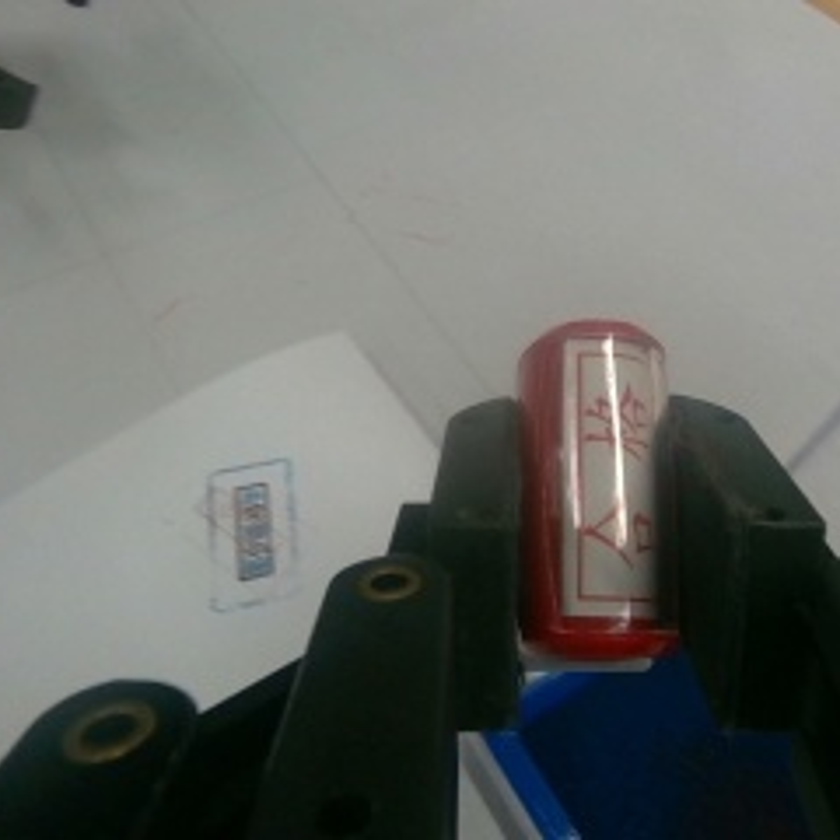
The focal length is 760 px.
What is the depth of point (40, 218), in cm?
30.4
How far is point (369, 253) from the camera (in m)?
0.302
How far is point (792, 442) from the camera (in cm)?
26.2
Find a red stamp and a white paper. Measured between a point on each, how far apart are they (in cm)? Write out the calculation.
Red stamp: at (593, 481), depth ≈ 9.1 cm
White paper: at (134, 579), depth ≈ 20.9 cm
Gap across the image ≈ 12.1 cm
Depth gap = 20.9 - 9.1 = 11.8 cm
Straight-line distance = sqrt(gap across the image^2 + depth gap^2) = sqrt(12.1^2 + 11.8^2) = 16.9 cm
